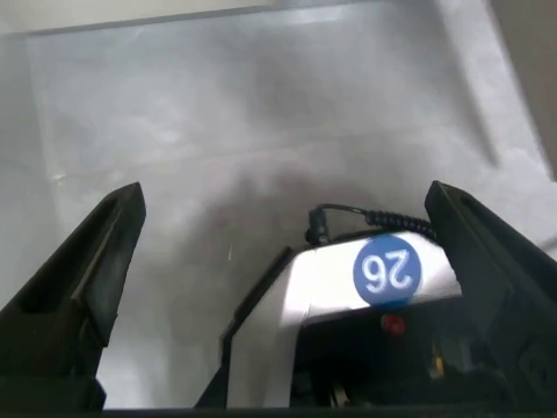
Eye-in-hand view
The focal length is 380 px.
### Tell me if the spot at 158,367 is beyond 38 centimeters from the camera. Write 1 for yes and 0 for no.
1

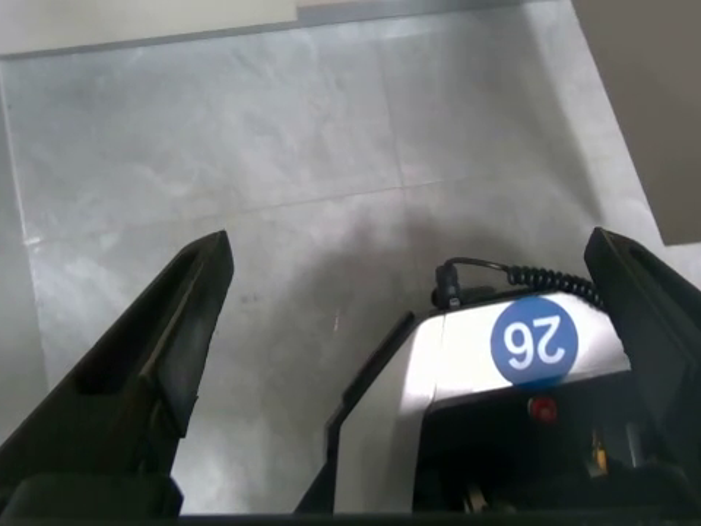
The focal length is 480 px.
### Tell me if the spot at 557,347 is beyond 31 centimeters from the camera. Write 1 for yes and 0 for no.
1

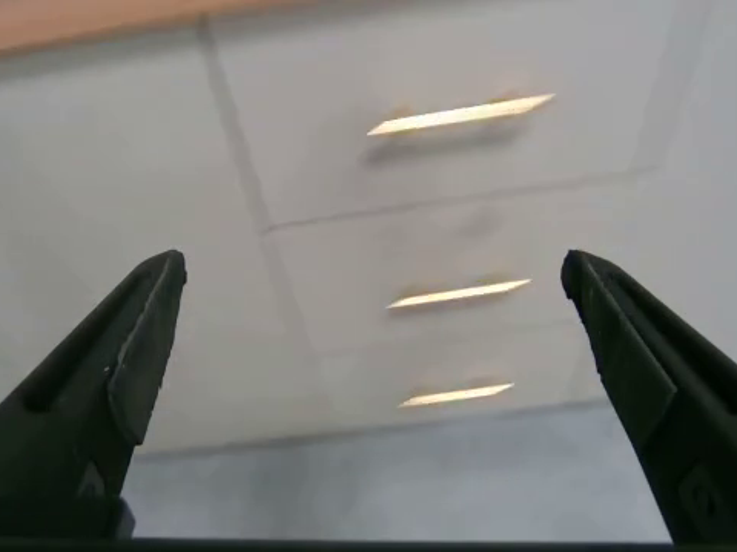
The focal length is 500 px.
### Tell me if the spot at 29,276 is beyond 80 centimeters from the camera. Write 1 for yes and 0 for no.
0

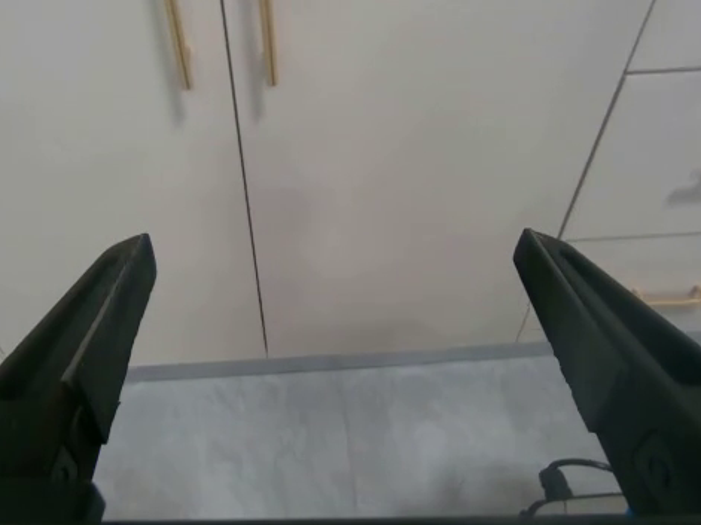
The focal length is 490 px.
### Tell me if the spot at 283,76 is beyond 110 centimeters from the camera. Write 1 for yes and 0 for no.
0

